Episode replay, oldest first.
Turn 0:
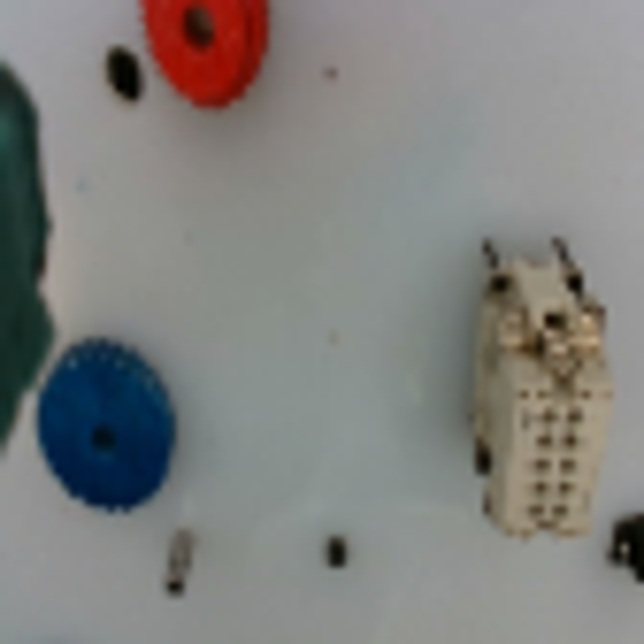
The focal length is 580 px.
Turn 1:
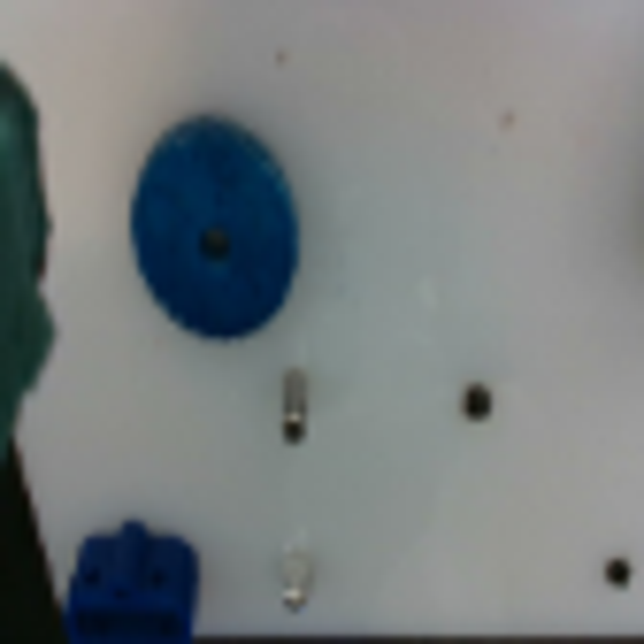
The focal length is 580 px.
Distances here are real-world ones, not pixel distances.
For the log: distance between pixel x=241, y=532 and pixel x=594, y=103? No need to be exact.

That's roughly 0.35m.

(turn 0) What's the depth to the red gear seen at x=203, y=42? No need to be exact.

About 0.26m.

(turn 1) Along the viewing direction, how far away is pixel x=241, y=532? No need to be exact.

The depth is 0.39m.

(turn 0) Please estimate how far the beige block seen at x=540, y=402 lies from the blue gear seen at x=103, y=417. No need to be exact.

Straight line: 0.26m.

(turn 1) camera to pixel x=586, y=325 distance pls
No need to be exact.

0.31m, roughly.

